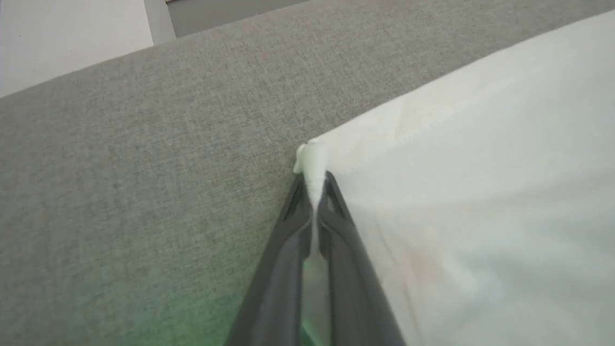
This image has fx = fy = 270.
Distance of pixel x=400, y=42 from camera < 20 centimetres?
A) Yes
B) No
A)
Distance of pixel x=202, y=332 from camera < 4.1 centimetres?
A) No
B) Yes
A)
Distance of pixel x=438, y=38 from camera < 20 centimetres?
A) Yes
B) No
A)
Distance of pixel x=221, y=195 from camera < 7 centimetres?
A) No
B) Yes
A)
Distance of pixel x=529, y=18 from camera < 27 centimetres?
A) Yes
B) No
A)
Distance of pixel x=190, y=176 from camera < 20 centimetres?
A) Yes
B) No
A)
